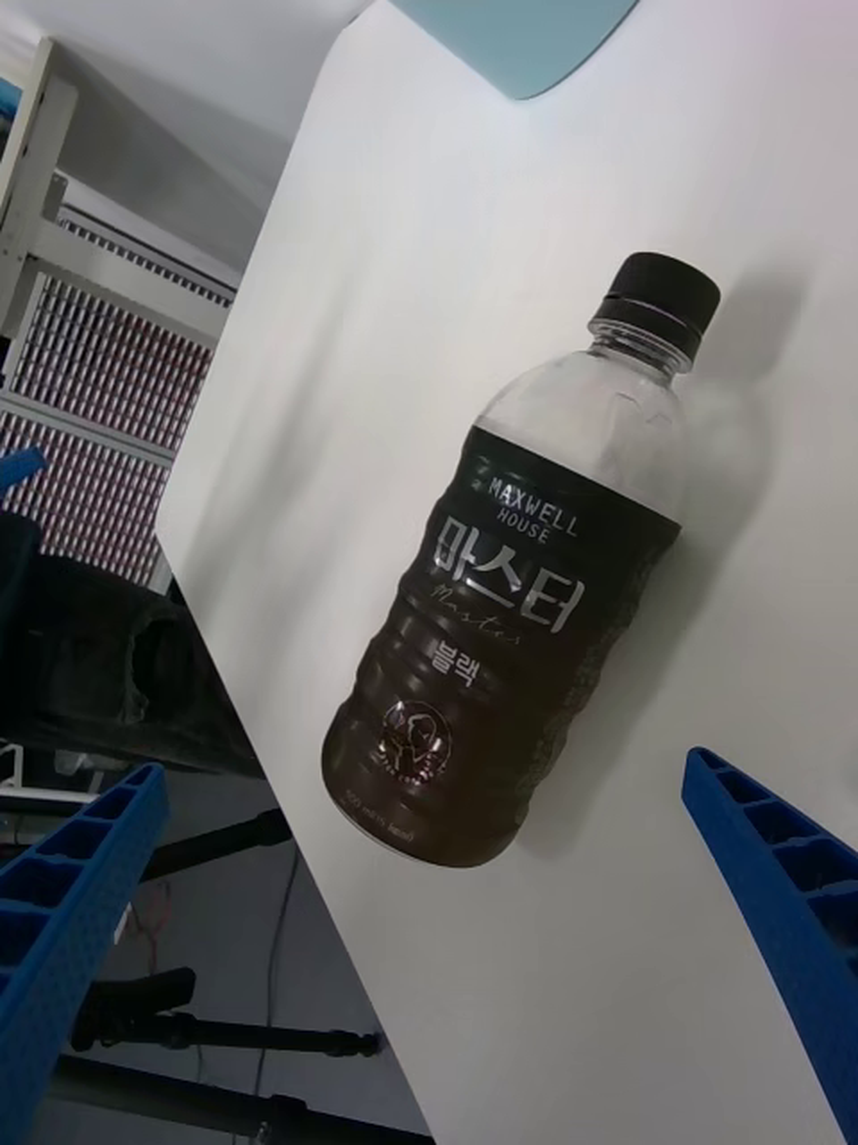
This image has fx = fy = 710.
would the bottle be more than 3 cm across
yes
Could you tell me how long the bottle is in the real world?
18.2 cm
